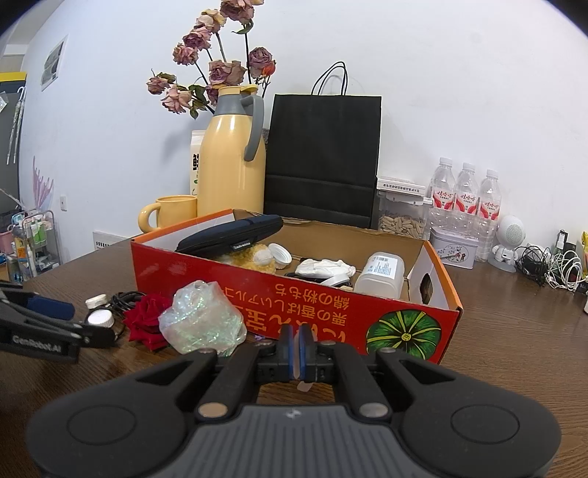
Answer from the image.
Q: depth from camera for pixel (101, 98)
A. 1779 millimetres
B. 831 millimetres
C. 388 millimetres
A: B.
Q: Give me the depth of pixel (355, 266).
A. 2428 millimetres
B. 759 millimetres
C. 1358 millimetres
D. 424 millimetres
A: D.
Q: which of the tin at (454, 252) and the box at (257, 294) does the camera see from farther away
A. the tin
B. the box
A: A.
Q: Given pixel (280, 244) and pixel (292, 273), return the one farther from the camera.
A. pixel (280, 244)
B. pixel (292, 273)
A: A.
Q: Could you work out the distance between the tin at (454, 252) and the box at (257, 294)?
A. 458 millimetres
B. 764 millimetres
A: A.
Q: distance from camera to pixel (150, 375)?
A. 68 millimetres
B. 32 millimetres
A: A.
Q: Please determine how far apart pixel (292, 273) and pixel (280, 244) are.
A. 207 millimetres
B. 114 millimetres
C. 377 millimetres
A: B.
